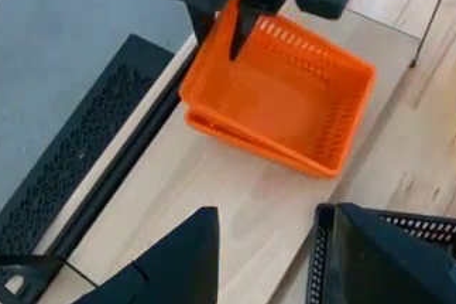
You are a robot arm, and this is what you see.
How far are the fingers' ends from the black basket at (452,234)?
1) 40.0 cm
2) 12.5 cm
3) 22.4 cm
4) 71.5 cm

1) 40.0 cm

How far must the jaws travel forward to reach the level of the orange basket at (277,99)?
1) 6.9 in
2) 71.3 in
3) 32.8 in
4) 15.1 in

4) 15.1 in

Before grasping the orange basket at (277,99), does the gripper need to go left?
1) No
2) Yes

1) No

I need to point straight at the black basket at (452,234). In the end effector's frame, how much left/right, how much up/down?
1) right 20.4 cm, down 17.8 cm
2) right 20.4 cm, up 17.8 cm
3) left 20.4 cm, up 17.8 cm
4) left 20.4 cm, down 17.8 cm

1) right 20.4 cm, down 17.8 cm

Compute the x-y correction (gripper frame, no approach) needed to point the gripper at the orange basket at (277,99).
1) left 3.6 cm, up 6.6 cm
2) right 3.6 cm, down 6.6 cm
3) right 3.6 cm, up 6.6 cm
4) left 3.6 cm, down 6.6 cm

2) right 3.6 cm, down 6.6 cm

